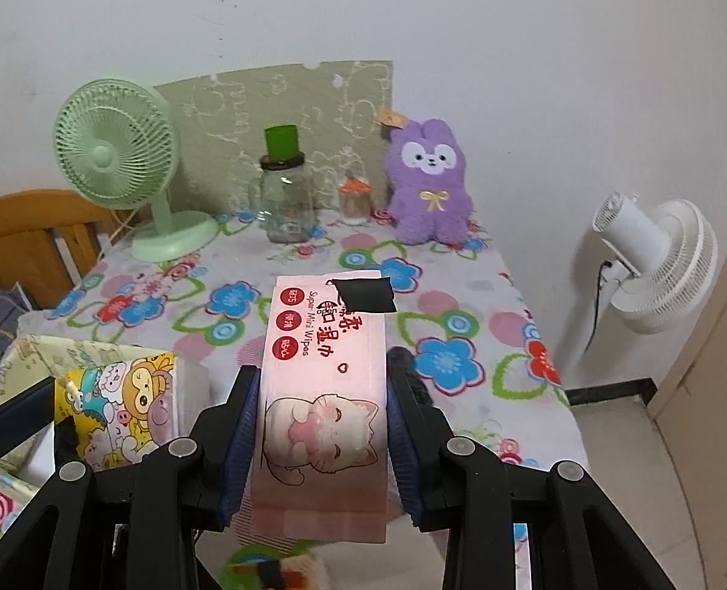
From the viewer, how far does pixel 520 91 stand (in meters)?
0.578

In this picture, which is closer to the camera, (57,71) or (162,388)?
(162,388)

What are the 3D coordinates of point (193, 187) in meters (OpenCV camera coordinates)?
(-0.345, -0.221, 0.685)

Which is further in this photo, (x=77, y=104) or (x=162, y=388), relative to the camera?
(x=77, y=104)

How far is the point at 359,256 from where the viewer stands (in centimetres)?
56.6

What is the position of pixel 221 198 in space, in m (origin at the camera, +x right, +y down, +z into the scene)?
(-0.286, -0.197, 0.704)

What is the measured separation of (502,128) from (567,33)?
25.3cm

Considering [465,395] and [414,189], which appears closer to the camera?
[465,395]

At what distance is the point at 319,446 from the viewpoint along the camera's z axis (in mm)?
101

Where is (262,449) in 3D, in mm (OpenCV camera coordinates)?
(-29, 46, 101)

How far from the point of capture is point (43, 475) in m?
0.233

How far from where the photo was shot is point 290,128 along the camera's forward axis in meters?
0.515

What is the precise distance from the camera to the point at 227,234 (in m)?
0.641

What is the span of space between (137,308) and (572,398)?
1.301 m

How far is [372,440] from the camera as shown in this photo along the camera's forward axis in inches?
4.01

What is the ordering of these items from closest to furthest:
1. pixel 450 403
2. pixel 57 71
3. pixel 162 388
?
pixel 162 388 → pixel 450 403 → pixel 57 71

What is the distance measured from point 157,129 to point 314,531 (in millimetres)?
520

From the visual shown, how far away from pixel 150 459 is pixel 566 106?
79.6cm

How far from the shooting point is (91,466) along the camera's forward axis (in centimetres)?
10.6

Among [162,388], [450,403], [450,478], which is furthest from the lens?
[450,403]

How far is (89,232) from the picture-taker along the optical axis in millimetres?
708

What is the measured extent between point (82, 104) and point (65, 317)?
327 mm

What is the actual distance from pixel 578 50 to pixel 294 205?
2.058ft
